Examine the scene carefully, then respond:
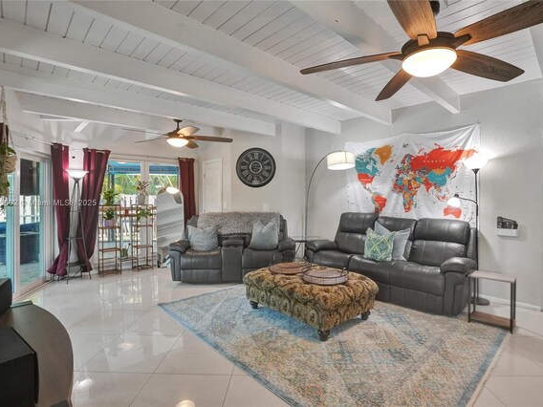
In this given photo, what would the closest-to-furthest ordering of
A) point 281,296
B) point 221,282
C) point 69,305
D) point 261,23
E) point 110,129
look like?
1. point 261,23
2. point 281,296
3. point 69,305
4. point 221,282
5. point 110,129

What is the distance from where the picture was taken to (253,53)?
8.87ft

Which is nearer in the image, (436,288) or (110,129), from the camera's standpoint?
(436,288)

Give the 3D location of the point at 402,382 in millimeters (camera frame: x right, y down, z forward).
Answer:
(908, 1236, 2046)

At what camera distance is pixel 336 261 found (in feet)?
13.7

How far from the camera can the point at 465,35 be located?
172 cm

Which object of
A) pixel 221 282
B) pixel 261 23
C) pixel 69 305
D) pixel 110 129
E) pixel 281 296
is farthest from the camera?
pixel 110 129

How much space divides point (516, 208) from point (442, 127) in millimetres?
1385

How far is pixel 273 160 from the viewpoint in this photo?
561cm

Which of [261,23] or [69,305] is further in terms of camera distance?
[69,305]

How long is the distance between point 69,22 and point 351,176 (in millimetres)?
4081

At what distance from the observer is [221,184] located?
6146 millimetres

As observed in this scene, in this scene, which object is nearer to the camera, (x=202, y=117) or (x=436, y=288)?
(x=436, y=288)

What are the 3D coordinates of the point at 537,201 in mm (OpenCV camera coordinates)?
(3018, -27, 3316)

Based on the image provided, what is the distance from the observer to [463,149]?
12.6 ft

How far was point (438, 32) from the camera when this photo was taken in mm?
1713

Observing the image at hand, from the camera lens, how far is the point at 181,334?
2862 mm

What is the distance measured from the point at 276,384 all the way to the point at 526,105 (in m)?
3.99

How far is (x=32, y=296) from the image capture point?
13.4 ft

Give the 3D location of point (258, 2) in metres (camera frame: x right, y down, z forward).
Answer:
(-0.09, -1.41, 2.10)

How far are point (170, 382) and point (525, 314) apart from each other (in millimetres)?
3651

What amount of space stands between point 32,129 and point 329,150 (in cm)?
455

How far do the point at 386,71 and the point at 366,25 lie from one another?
42.7 inches
